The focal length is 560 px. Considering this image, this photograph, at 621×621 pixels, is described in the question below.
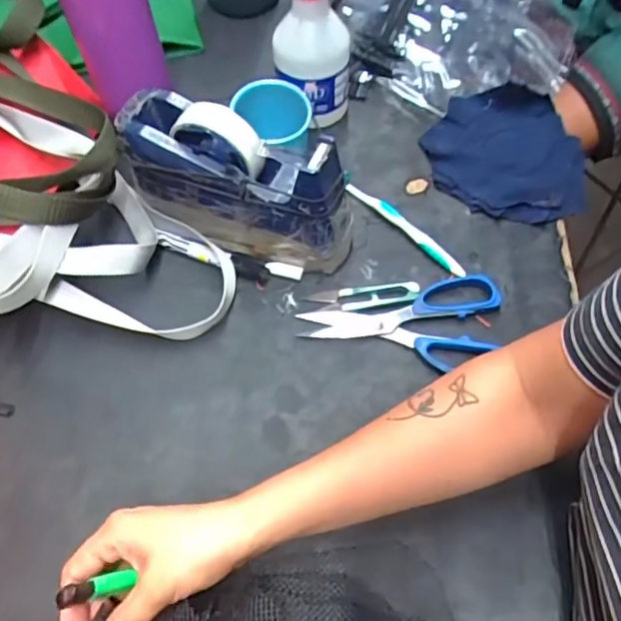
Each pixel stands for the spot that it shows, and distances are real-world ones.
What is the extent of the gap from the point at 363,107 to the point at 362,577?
0.48 m

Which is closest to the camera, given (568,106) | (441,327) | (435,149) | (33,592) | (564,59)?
(33,592)

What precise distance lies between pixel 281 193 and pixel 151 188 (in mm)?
131

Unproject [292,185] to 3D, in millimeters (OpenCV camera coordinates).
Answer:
(-16, -106, 478)

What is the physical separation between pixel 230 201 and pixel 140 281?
0.12m

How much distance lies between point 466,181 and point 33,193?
1.303ft

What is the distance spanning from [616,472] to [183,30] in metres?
0.68

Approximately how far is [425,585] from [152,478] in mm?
217

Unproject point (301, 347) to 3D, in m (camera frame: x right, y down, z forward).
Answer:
(-0.008, 0.032, 0.486)

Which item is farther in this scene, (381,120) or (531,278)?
(381,120)

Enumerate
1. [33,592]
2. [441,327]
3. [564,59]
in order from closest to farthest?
1. [33,592]
2. [441,327]
3. [564,59]

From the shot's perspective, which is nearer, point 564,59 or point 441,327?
point 441,327

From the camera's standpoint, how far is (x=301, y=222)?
0.47 metres

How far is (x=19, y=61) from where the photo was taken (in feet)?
1.87

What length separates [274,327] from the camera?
1.626ft

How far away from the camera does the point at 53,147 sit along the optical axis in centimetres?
50.7

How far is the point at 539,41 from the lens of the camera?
0.66 metres

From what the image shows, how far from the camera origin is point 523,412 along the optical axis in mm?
349

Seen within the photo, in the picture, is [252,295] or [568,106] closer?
[252,295]

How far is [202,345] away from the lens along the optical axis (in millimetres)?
490

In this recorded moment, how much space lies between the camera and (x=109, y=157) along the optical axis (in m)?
0.49

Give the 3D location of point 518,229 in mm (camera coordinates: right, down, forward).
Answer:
(200, -78, 543)

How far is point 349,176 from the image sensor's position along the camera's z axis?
22.80 inches
